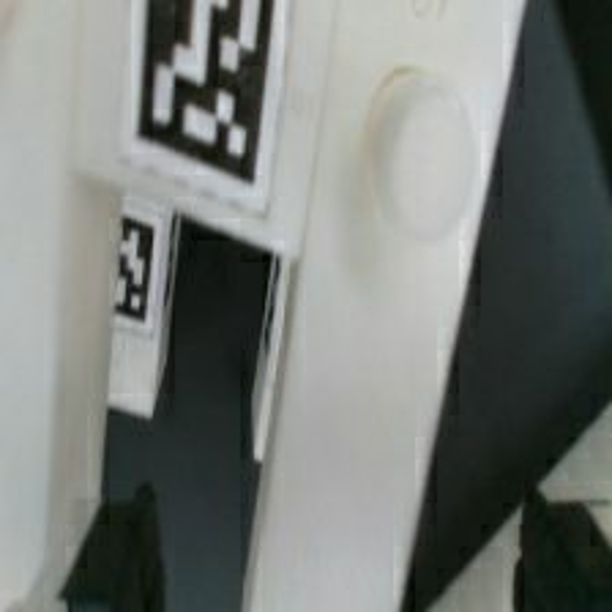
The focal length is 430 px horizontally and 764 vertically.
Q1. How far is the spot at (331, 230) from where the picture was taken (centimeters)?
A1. around 7.6 centimetres

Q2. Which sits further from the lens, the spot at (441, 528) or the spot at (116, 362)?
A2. the spot at (441, 528)

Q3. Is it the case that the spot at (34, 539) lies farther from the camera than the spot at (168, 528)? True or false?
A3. false

